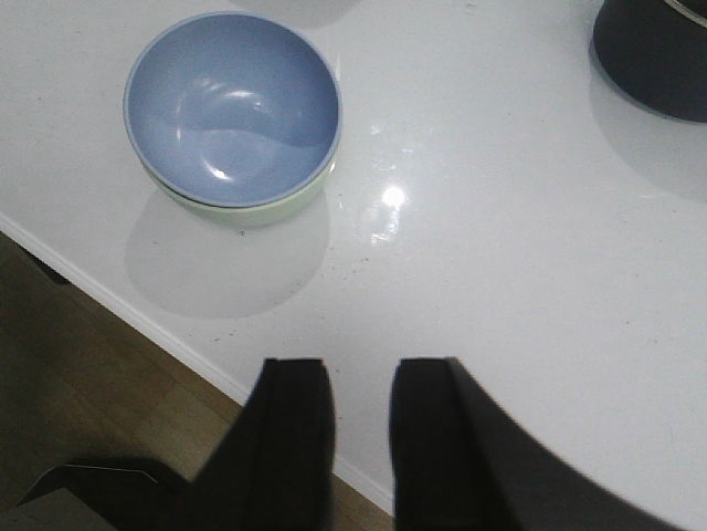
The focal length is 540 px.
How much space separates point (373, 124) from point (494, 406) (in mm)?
370

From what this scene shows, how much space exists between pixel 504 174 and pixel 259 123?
0.627ft

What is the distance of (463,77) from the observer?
1.528ft

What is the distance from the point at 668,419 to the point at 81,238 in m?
0.41

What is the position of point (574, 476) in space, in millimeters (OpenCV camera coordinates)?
(31, 31, 76)

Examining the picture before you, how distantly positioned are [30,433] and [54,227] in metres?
0.80

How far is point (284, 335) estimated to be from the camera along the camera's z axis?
0.36m

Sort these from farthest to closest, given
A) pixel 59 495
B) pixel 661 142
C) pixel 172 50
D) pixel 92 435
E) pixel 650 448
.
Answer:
pixel 92 435, pixel 59 495, pixel 661 142, pixel 172 50, pixel 650 448

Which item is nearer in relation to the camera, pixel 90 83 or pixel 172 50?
pixel 172 50

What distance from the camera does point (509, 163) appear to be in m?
0.43

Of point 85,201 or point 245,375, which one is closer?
point 245,375

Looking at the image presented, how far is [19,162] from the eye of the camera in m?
0.41

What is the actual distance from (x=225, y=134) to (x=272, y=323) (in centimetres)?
14.7

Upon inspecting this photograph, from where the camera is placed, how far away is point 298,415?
9.4 centimetres

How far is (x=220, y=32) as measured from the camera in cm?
36.9

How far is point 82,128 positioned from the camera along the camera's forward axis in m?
0.43

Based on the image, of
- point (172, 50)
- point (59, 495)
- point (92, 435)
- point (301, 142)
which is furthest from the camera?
point (92, 435)

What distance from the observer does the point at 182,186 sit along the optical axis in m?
0.37

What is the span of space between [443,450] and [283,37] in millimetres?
336

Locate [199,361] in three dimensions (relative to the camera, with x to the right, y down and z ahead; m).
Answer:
(-0.096, 0.069, 0.348)

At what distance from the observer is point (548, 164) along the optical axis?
427 mm

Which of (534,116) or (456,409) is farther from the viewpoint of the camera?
(534,116)

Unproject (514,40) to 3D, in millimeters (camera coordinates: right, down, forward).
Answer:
(146, -189, 488)
